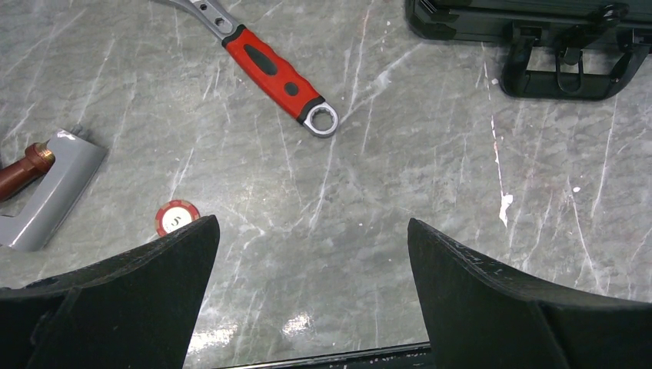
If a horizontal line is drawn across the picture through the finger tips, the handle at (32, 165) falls above it.
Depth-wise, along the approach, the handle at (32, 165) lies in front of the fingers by 0.105 m.
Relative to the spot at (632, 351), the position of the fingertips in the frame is higher.
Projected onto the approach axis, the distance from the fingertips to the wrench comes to 0.198 m.
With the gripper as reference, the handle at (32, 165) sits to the left.
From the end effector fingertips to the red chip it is 0.203 m.
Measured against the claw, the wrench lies left.
